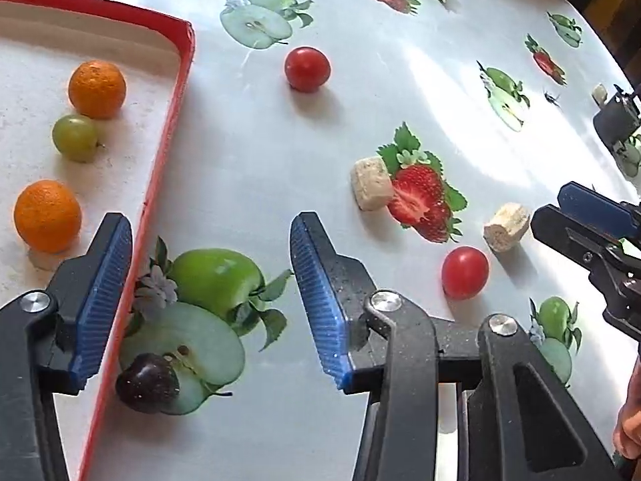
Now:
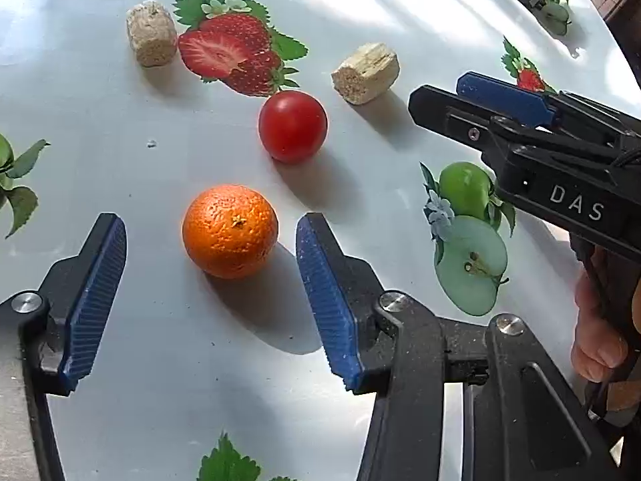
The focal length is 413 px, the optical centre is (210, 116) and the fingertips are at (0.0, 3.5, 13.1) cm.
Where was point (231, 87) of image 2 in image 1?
[420, 233]
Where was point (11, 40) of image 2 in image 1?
[248, 168]
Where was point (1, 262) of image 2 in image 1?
[253, 370]
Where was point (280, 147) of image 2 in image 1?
[456, 289]
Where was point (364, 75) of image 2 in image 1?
[509, 233]
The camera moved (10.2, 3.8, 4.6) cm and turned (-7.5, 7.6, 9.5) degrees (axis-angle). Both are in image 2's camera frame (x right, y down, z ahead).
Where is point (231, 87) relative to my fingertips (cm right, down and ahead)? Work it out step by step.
Match in image 1: (420, 233)
Lens distortion: too large to triangulate
Depth by eye ≈ 21.4 cm
Right of the camera = (x − centre x) × depth ÷ focal length = (231 − 210) × 21.4 ÷ 413 = 1.1 cm
Down from the camera = (y − centre y) × depth ÷ focal length = (87 − 116) × 21.4 ÷ 413 = -1.5 cm
Offset = (right, down, depth) − fingertips = (1.1, -1.5, 21.4) − (0.0, 3.5, 13.1) = (1.1, -5.0, 8.3) cm
Between the fingers? no
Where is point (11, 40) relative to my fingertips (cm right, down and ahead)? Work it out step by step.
Match in image 1: (248, 168)
Lens distortion: too large to triangulate
Depth by eye ≈ 20.7 cm
Right of the camera ≈ -11.0 cm
Down from the camera ≈ -4.2 cm
Offset = (right, down, depth) − fingertips = (-11.0, -4.2, 20.7) − (0.0, 3.5, 13.1) = (-11.0, -7.7, 7.6) cm
Between the fingers? no
